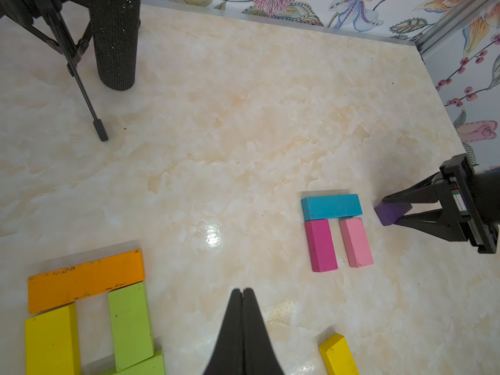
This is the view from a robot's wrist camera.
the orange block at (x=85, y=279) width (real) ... 0.03 m
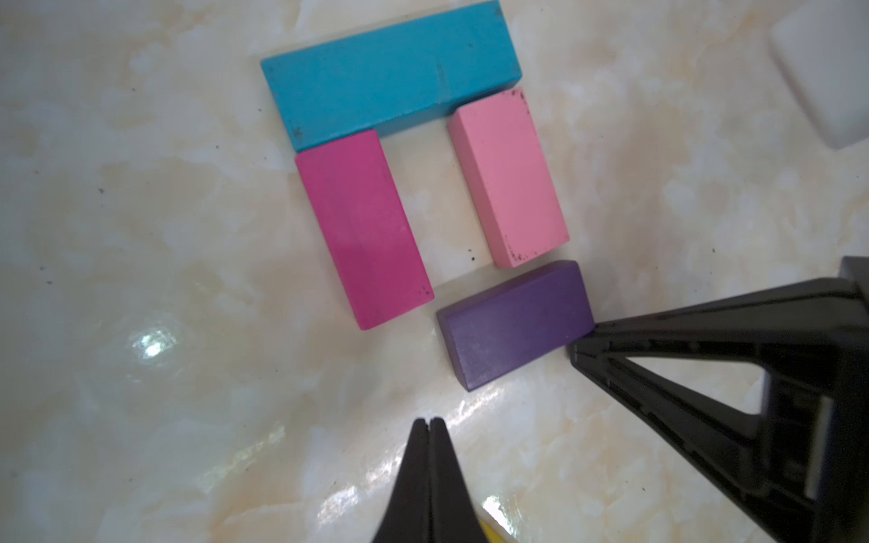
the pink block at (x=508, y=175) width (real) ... 0.03 m
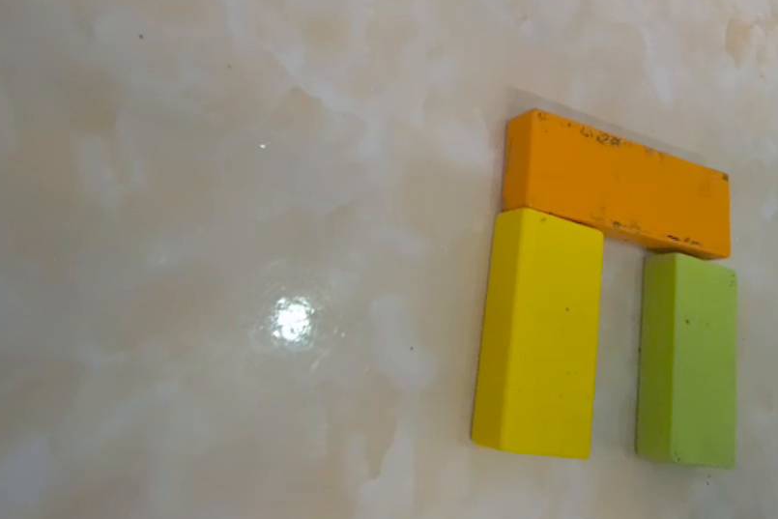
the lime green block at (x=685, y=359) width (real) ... 0.03 m
